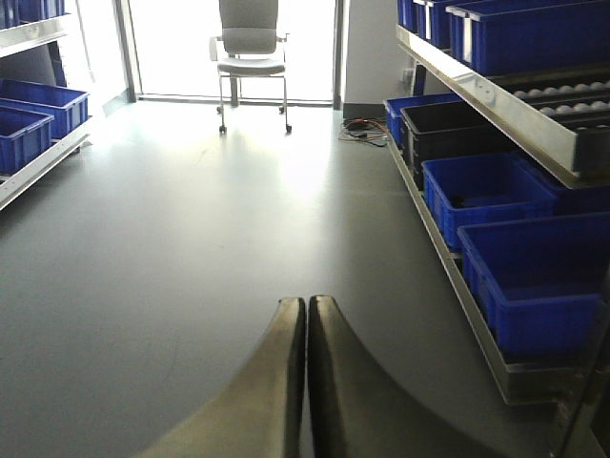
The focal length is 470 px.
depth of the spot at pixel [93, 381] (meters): 1.3
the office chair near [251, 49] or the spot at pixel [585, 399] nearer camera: spot at pixel [585, 399]
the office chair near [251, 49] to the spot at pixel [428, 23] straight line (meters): 1.9
